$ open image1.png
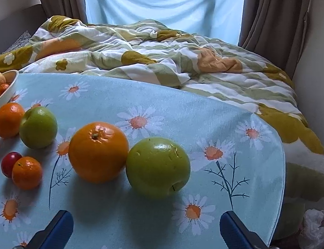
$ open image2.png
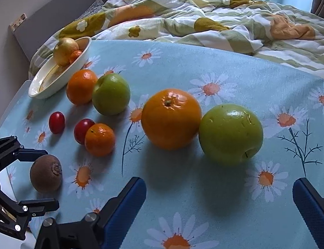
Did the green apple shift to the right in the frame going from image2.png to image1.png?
no
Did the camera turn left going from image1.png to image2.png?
yes
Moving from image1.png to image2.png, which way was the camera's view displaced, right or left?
left
